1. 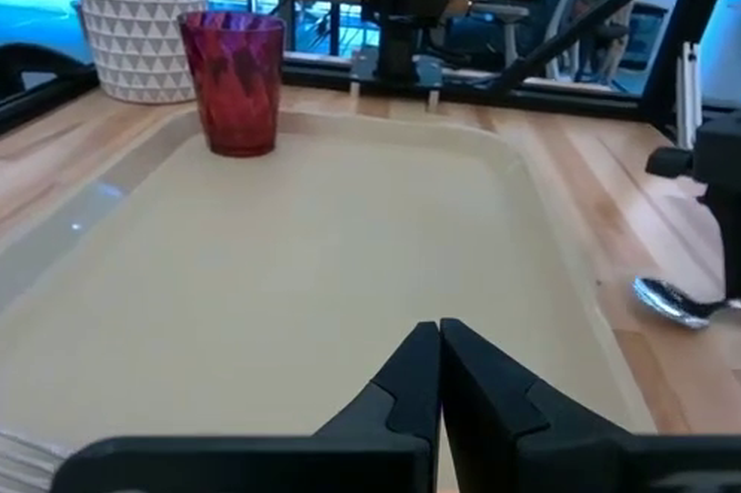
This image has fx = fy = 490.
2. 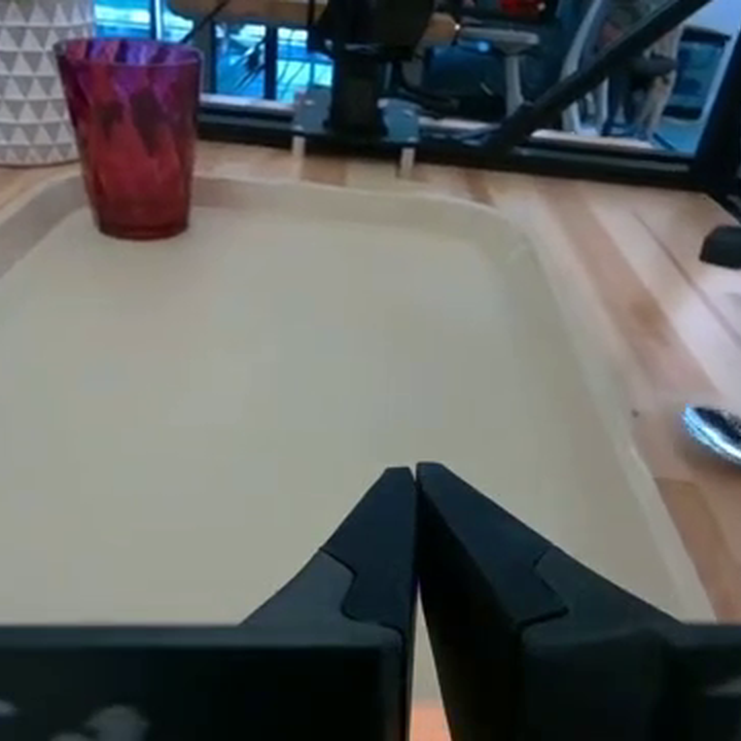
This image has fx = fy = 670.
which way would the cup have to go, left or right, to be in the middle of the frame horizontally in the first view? right
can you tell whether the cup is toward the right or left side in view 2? left
